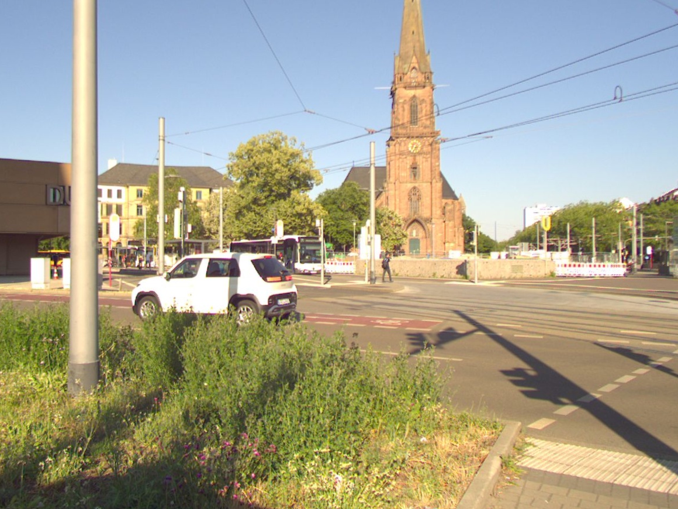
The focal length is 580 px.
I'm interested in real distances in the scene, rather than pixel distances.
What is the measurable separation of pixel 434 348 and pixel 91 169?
6509 millimetres

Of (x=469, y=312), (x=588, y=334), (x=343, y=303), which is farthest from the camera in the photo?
(x=343, y=303)

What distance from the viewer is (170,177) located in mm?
23995

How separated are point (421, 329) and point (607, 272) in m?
41.6

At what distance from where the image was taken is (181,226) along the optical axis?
2712 cm

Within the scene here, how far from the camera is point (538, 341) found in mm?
11375

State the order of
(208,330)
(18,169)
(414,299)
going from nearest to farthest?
(208,330), (414,299), (18,169)

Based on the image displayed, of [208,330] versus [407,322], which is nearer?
[208,330]

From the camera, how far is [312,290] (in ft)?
40.4

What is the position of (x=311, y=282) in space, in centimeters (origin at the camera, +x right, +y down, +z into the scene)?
(-59, 57, 1223)

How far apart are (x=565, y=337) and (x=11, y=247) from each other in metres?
38.1

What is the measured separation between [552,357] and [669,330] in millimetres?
5353

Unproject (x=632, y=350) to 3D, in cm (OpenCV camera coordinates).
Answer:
(464, 150, 1034)

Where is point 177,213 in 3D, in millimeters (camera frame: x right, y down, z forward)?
(-7743, -1881, 27092)

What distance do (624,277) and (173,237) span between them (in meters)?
39.9

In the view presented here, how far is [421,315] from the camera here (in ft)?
53.2

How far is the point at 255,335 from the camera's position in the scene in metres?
11.3

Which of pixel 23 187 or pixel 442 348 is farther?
pixel 23 187

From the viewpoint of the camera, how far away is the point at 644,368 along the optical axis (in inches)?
342

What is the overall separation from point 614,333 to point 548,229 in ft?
115

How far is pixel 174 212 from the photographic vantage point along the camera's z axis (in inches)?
1067

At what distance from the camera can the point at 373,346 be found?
1019 centimetres

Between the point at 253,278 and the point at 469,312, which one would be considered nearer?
the point at 253,278
